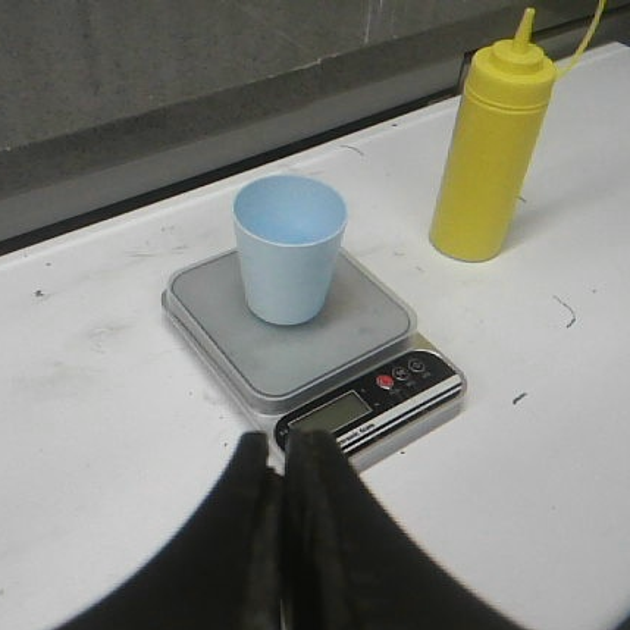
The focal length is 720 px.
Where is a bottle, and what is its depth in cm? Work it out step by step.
Position in the image: (510, 84)
Opposite edges: (457, 121), (534, 146)
Size in pixels = √((534 − 457)² + (146 − 121)²) = 81 px
Physical size ≈ 6.1 cm
Depth = focal length × physical size ÷ size in pixels = 720 × 6.1 ÷ 81 = 54.2 cm
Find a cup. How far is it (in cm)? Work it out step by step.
Position in the image: (291, 219)
Opposite edges: (290, 175), (290, 325)
Size in pixels = 325 − 175 = 150 px
Physical size ≈ 10.2 cm
Depth = focal length × physical size ÷ size in pixels = 720 × 10.2 ÷ 150 = 49.0 cm
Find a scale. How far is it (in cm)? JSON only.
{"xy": [353, 373], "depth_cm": 48.9}
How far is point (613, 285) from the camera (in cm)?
60.9
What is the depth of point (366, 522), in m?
0.085
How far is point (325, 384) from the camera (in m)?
0.475
